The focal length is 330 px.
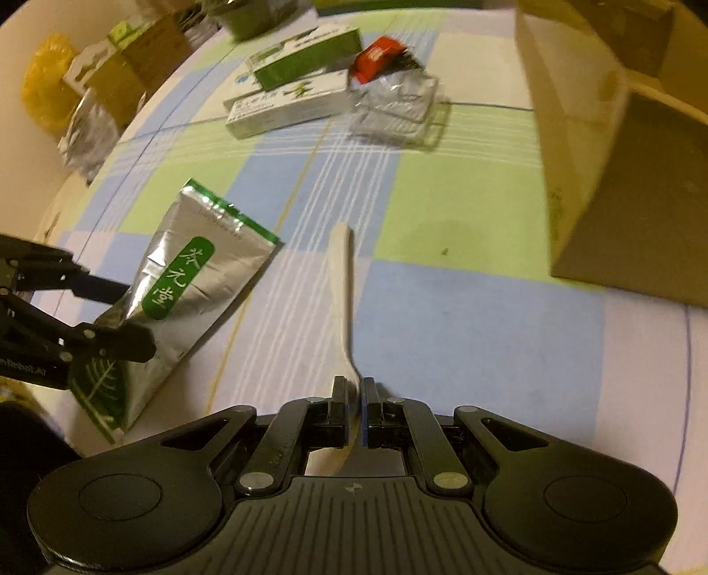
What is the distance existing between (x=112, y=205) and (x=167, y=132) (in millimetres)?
127

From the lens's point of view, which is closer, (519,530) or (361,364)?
(519,530)

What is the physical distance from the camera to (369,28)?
0.344 m

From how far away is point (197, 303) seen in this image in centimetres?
19.9

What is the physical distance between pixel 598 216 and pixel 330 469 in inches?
7.12

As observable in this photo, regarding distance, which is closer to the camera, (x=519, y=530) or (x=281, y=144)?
(x=519, y=530)

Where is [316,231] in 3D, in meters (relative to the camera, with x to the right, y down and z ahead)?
(-0.025, -0.051, 0.224)

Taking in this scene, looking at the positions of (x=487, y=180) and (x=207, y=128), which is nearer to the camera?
(x=487, y=180)

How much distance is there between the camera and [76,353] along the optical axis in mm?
122

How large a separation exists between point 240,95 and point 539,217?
0.318m

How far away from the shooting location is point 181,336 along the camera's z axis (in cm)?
19.9

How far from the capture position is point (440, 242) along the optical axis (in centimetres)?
19.8

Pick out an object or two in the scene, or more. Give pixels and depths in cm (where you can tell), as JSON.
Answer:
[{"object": "large cardboard box", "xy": [620, 177], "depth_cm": 8.9}, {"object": "red packet", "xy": [376, 62], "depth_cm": 26.9}, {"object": "crumpled clear plastic wrapper", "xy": [398, 111]}, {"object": "table", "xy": [465, 336], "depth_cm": 17.2}, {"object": "white spoon", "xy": [343, 288], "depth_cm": 20.1}]

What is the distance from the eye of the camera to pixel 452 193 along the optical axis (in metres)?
0.210

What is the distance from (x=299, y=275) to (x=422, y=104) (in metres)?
0.160

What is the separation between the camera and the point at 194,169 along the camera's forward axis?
299 millimetres

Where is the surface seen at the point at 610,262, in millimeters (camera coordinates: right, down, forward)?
(138, -23, 136)

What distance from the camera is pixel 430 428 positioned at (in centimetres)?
7.9
